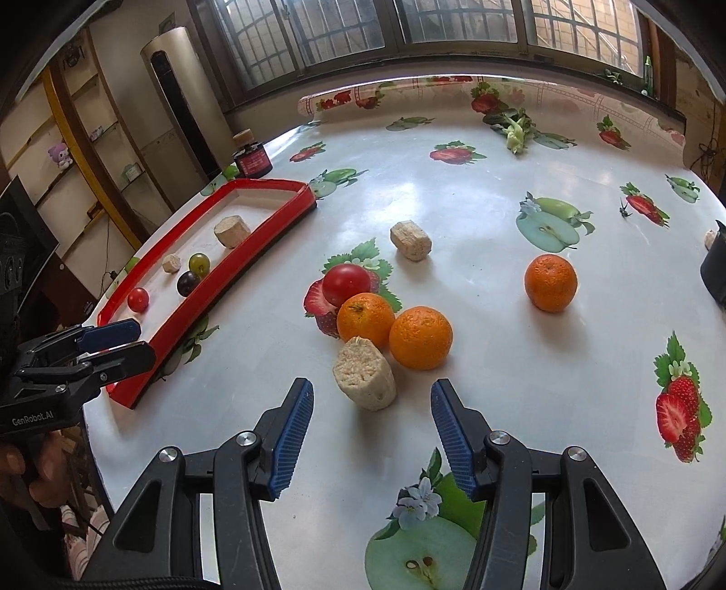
Q1. Width across the orange near <422, 336>, please. (Unit: cm)
A1. Approx. 3.3 cm.

Q2. Planning a pinch grasp on the small beige cube near <409, 238>: how wide is it, in cm?
A2. Approx. 2.3 cm.

Q3. So how long's the small beige cube near <409, 238>, in cm?
A3. Approx. 3.3 cm.

